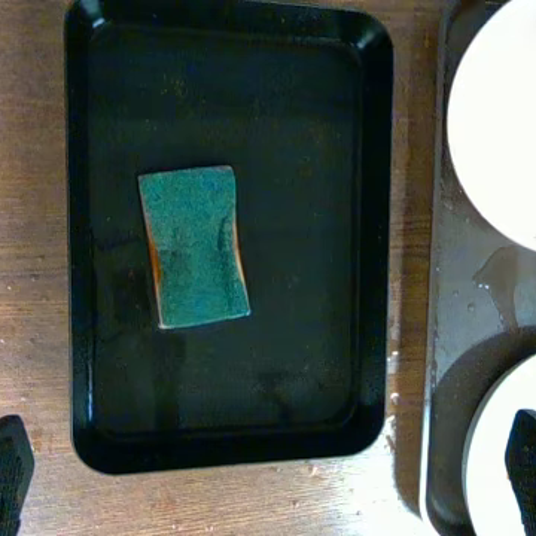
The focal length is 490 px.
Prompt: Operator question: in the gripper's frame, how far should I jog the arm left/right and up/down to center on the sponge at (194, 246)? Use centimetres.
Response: To line the gripper up with the sponge at (194, 246) in its own frame, it should move 4.6 centimetres left and 4.2 centimetres down.

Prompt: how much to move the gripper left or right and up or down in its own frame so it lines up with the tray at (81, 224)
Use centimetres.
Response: To center the tray at (81, 224) on the tool axis, the gripper moves 11.7 centimetres left and 3.2 centimetres down.

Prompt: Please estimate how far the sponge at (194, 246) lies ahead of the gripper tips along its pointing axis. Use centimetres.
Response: Measured along the approach axis, the fingertips are short of the sponge at (194, 246) by 19.3 centimetres.

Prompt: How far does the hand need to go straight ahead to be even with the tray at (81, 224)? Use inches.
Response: The fingertips would come level with the tray at (81, 224) after a forward move of 8.1 inches.

